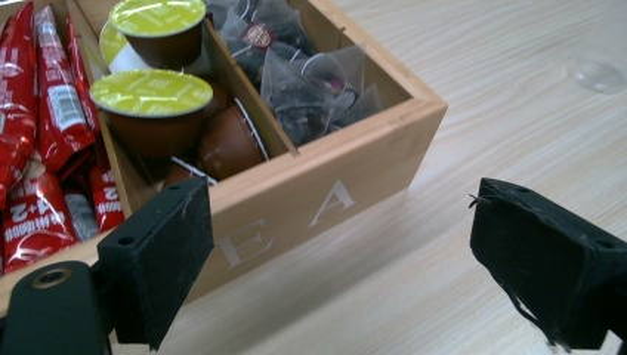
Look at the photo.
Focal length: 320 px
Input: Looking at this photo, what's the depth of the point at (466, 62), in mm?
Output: 295 mm.
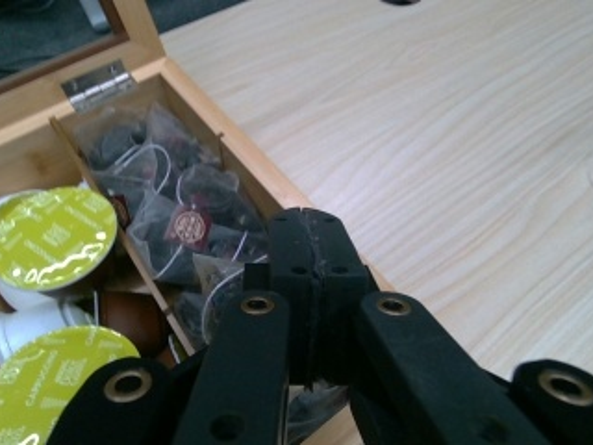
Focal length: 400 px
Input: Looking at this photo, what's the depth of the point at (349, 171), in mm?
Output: 296 mm.
